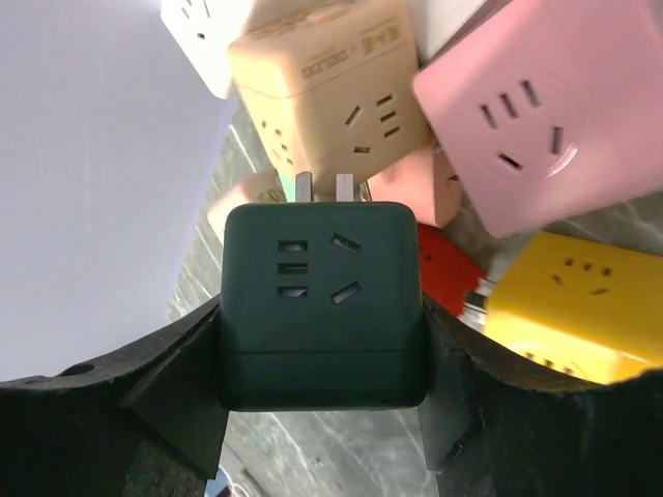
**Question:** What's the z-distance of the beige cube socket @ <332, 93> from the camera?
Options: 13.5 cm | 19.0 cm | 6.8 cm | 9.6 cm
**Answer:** 13.5 cm

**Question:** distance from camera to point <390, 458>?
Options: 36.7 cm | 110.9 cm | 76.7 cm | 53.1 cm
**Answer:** 36.7 cm

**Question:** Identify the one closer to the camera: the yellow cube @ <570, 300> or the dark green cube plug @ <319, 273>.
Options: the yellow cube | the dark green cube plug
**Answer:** the dark green cube plug

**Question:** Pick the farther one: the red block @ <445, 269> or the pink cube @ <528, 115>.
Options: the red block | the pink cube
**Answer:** the red block

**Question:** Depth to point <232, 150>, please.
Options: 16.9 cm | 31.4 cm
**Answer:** 31.4 cm

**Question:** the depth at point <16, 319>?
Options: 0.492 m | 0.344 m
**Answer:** 0.344 m

